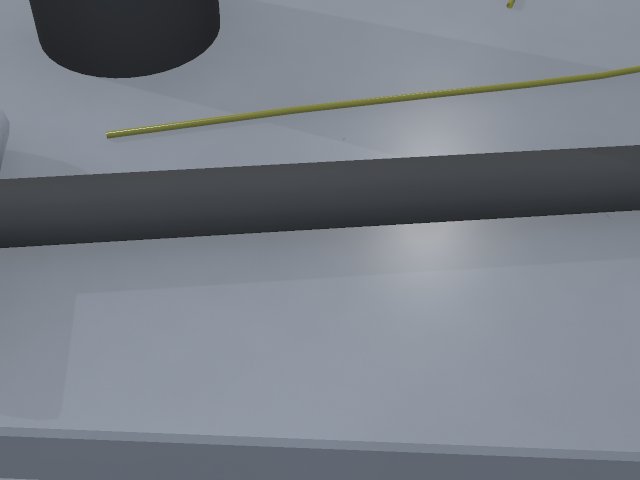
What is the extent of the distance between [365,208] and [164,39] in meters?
0.14

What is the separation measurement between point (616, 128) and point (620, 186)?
2.55 inches

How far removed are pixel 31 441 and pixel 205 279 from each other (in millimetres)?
81

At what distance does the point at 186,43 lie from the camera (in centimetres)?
40.4

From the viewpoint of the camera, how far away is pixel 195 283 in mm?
314

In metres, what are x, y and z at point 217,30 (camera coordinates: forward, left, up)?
(0.426, 0.050, 0.102)

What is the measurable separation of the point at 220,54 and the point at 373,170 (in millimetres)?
133

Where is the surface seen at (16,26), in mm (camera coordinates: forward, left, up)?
(431, 149, 105)

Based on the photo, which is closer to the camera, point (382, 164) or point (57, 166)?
point (382, 164)

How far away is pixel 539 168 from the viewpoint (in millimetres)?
322

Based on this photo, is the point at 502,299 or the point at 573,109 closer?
the point at 502,299

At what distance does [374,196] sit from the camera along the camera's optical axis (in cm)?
31.7

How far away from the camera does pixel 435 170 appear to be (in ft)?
1.05

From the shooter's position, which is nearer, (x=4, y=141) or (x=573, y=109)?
(x=4, y=141)

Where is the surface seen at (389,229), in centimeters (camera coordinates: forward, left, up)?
(33.4, -2.6, 0.4)

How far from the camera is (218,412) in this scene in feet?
0.91

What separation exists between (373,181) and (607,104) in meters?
0.14

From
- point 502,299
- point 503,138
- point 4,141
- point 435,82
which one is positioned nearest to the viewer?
point 502,299

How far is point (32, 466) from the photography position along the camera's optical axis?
284mm

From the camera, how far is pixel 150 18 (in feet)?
1.26

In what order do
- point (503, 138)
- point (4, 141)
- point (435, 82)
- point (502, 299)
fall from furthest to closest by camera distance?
point (435, 82), point (503, 138), point (4, 141), point (502, 299)

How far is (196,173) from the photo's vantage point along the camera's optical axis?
0.32 m
